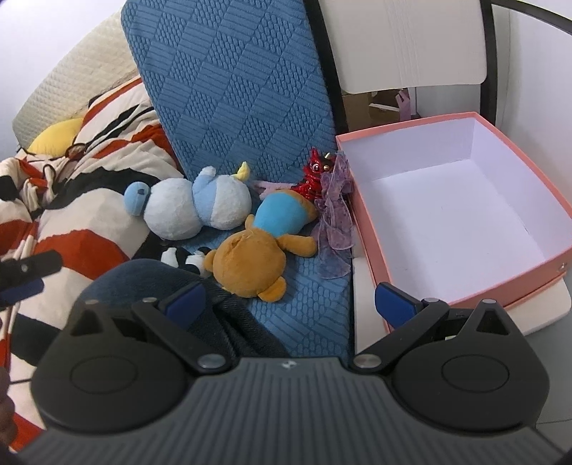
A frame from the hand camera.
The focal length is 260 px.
From where this photo was taken, how far away is the small panda at (182, 257)?
42.2cm

please estimate depth for the white-and-blue duck at (189, 207)
44.3cm

Determine whether the purple ribbon at (335, 215) is located at a distance greater than 22cm from the camera. Write 1 for yes and 0 for no.
1

At what distance from the camera does the blue shirt at (280, 213) appear?
40.5cm

Can you tell me whether the empty pink box at (447, 200) or point (452, 284) is closer to the camera?
point (452, 284)

Depth reading at point (225, 25)?
33.0cm

Checking: how far is point (369, 198) from my camera right now?
46.5cm

How far does the camera sit from point (208, 171)?
45.6cm

